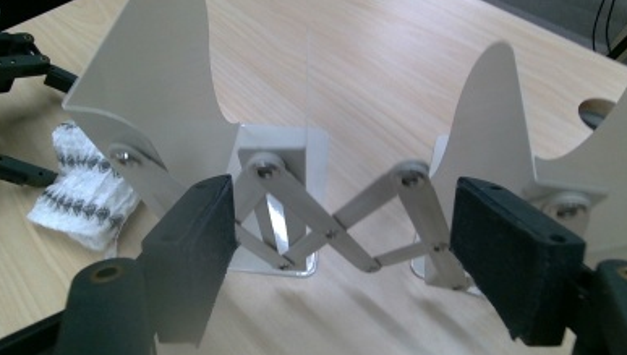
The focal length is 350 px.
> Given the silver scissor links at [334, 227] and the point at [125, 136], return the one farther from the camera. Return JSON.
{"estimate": "silver scissor links at [334, 227]"}
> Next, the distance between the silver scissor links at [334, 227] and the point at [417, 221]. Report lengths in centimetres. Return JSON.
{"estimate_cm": 3.9}
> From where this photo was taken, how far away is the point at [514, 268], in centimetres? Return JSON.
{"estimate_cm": 7.4}
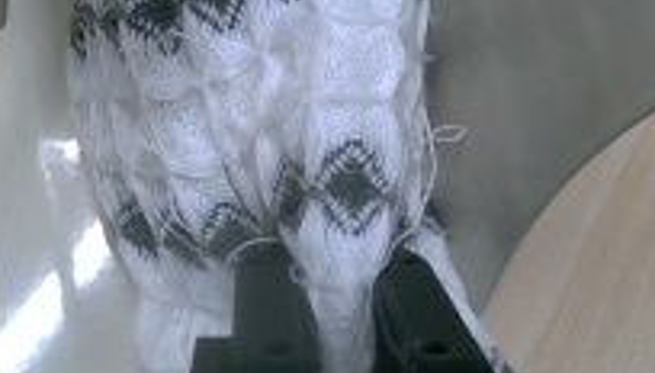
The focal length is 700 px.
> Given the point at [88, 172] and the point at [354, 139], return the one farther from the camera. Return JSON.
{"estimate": "point at [88, 172]"}
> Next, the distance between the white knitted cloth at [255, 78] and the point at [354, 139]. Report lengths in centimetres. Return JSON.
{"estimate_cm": 1.6}
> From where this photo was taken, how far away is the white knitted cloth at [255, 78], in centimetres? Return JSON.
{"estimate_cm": 9.7}
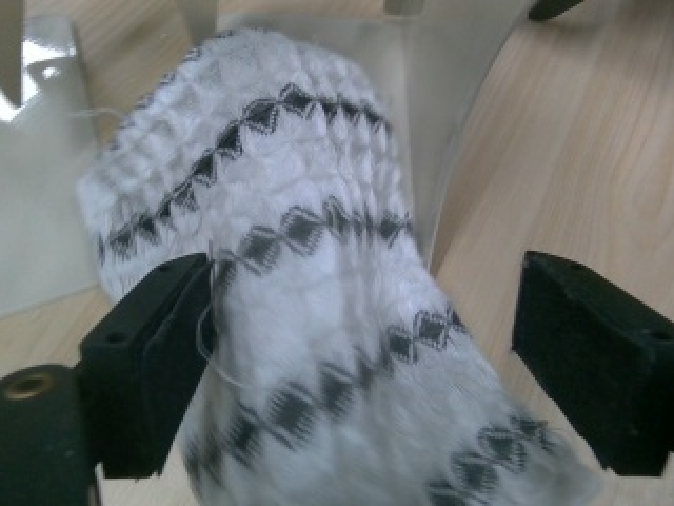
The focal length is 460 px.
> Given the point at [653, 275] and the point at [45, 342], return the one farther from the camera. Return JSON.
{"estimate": "point at [653, 275]"}
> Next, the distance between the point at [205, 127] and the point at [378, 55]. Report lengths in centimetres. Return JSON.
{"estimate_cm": 10.0}
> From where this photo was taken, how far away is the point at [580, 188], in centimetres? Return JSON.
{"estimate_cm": 17.3}
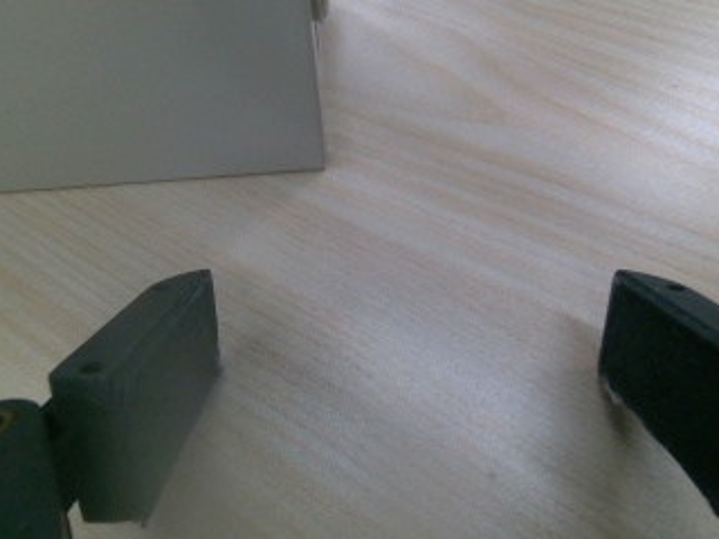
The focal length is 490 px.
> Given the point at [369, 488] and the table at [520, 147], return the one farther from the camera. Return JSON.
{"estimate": "table at [520, 147]"}
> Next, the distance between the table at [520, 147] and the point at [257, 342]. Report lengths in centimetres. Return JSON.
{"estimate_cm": 8.9}
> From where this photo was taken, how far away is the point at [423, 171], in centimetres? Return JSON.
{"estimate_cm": 13.3}
